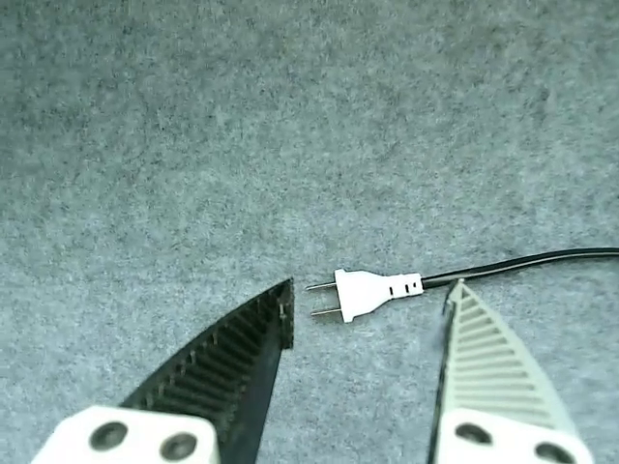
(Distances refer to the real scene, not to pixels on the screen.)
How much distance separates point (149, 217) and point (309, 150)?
8.8 centimetres

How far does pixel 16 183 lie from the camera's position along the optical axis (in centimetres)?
22.8

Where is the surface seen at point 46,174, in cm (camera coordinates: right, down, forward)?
(-13.4, -3.0, 22.4)

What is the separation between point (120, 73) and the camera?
208 mm

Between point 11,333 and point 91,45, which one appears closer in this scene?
point 91,45

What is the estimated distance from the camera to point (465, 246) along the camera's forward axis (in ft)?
0.64

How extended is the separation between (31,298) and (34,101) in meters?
0.10

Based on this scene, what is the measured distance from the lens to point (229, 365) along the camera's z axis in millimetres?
97

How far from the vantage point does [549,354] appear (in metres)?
0.20

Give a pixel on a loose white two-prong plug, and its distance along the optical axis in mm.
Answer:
(365,292), 198 mm

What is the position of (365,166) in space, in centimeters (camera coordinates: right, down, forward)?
(2.5, -3.0, 19.8)

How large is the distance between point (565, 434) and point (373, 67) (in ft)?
0.52

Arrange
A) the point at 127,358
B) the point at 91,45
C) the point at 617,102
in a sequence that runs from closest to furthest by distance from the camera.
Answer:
1. the point at 617,102
2. the point at 91,45
3. the point at 127,358

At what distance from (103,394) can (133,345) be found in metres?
0.04

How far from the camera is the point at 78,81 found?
21.2cm

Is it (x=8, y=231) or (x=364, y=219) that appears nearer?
(x=364, y=219)

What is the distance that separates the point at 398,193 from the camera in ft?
0.65

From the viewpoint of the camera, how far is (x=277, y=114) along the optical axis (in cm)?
20.0
